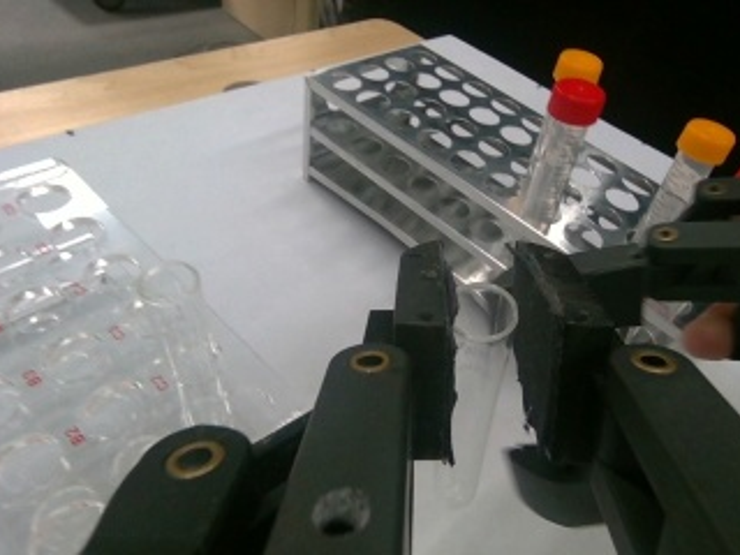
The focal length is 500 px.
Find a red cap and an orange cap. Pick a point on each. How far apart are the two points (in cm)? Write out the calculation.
Red cap: pixel (576, 107), depth ~ 19.5 cm
Orange cap: pixel (704, 142), depth ~ 21.4 cm
Offset in the image plane ~ 6.1 cm
Depth offset = 21.4 - 19.5 = 1.9 cm
Total distance = sqrt(offset in the image plane**2 + depth offset**2) = sqrt(6.1**2 + 1.9**2) = 6.4 cm
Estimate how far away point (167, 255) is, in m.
0.271
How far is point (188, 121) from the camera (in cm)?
35.8
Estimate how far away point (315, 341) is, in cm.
25.4
